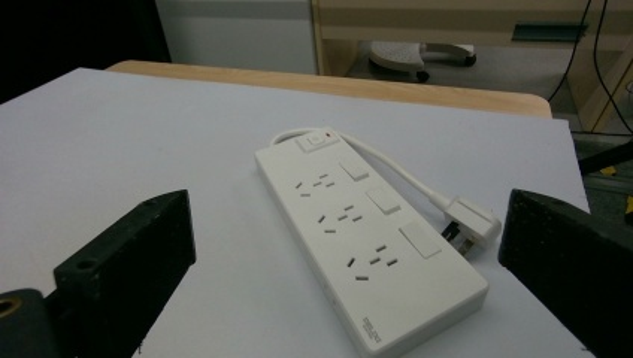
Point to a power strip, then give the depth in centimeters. column 359, row 239, 22.7 centimetres
